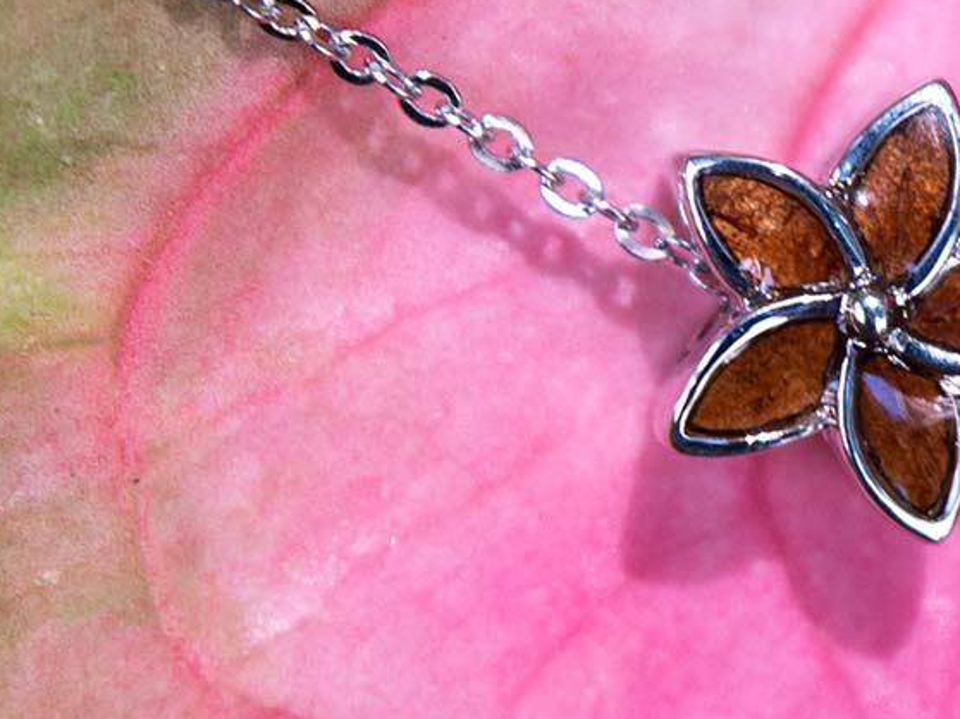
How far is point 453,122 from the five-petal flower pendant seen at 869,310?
Roughly 0.5 inches
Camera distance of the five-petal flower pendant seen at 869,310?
Roughly 3.4 inches
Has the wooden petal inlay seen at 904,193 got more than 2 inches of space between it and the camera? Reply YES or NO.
YES
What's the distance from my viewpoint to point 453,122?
Roughly 3.3 inches
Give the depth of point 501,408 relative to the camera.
Roughly 3.3 inches
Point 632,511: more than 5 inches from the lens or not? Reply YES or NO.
NO
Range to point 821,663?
Roughly 3.3 inches
